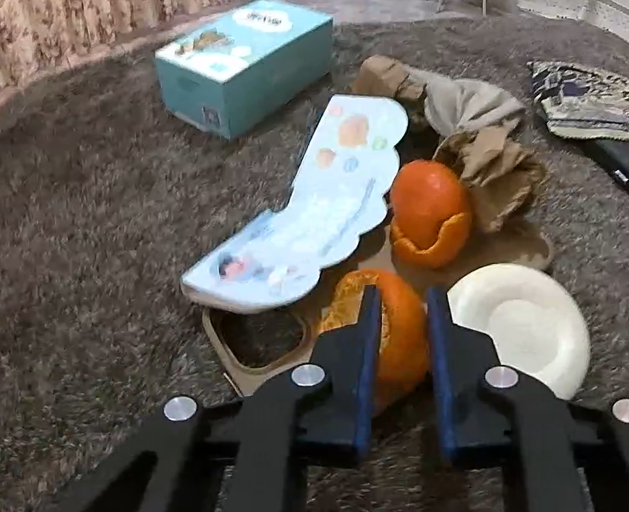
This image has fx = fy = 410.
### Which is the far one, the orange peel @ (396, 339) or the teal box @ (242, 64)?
The teal box.

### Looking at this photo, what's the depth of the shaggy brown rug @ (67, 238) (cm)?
19.5cm.

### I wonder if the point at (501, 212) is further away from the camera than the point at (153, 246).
No.

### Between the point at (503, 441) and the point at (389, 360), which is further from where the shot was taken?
The point at (389, 360).

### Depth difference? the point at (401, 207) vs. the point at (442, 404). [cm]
9.2cm.

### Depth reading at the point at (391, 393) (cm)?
12.1cm.

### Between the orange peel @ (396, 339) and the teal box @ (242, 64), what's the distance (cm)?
17.9cm.

